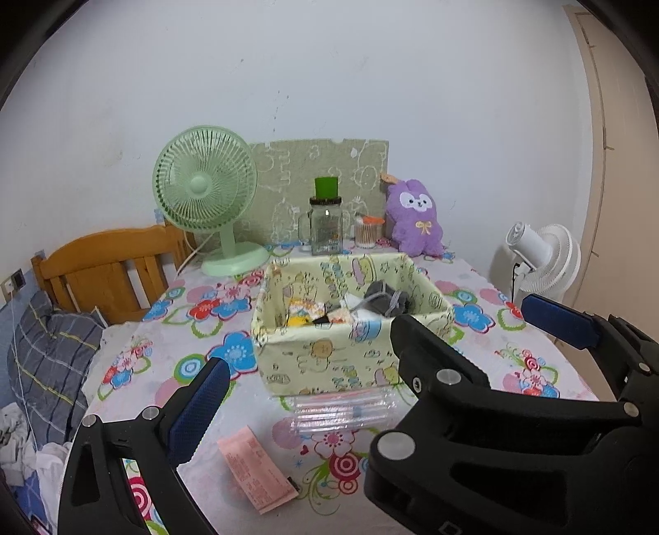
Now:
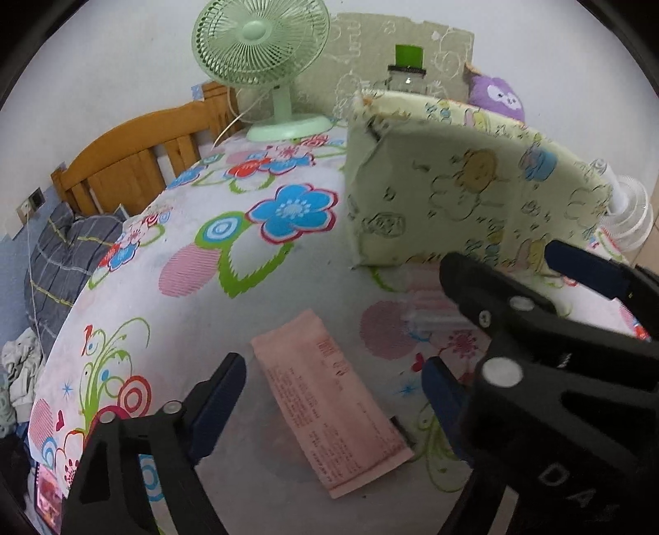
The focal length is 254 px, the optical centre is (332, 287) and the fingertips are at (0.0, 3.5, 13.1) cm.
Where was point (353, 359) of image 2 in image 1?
[267, 449]
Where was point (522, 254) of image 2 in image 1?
[379, 377]
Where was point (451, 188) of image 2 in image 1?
[309, 358]
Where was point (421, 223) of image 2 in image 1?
[298, 376]
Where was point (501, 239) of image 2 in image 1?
[356, 374]
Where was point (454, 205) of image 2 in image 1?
[315, 365]
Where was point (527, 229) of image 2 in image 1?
[375, 364]
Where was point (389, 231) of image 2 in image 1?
[282, 381]
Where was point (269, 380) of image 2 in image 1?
[227, 460]
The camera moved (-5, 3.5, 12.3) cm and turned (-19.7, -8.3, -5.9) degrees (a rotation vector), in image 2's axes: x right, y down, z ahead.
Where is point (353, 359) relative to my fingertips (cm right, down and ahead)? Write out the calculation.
In image 1: (267, 449)
Lens distortion: too large to triangulate
Depth by eye ≈ 12.6 cm
Right of the camera = (x - centre x) * depth / focal length = (353 - 332) * 12.6 / 254 = 1.0 cm
Down from the camera = (y - centre y) * depth / focal length = (359 - 287) * 12.6 / 254 = 3.6 cm
Offset = (right, down, depth) - fingertips = (1.0, 3.6, 12.6) - (0.0, 3.5, 13.1) = (1.0, 0.1, -0.5) cm
Would the fingertips close on that exact spot? yes
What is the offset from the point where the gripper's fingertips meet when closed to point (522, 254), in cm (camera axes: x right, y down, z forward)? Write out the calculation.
In image 1: (379, 377)
Lens distortion: too large to triangulate
Depth by eye ≈ 13.9 cm
Right of the camera ≈ 13.2 cm
Down from the camera ≈ -2.3 cm
Offset = (right, down, depth) - fingertips = (13.2, -2.3, 13.9) - (0.0, 3.5, 13.1) = (13.2, -5.8, 0.8) cm
Would the fingertips close on that exact spot? no
